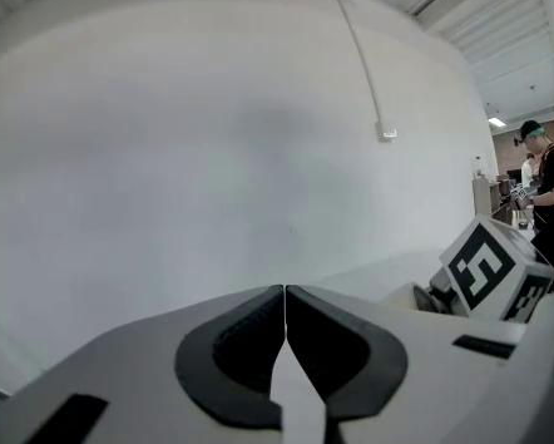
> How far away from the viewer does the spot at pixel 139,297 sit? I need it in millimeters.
504 mm.
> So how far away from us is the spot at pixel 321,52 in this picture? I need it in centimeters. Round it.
58 cm.
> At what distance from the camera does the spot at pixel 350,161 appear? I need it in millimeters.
636 mm.
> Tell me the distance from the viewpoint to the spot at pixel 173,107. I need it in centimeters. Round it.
48 cm.
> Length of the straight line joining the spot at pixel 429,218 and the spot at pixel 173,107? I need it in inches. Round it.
46 in.
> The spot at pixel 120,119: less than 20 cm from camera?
No.
